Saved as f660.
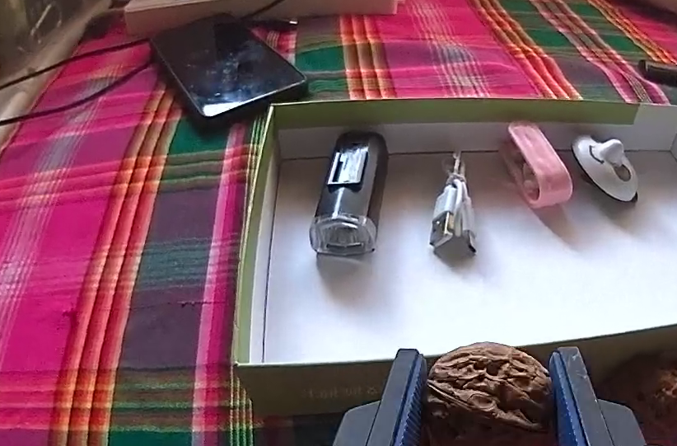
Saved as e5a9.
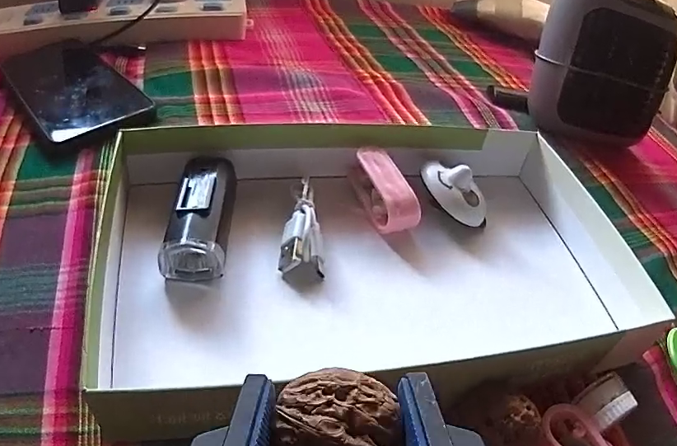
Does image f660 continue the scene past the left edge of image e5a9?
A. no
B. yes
B.

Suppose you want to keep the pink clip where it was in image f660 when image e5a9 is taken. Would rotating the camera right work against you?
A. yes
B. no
A.

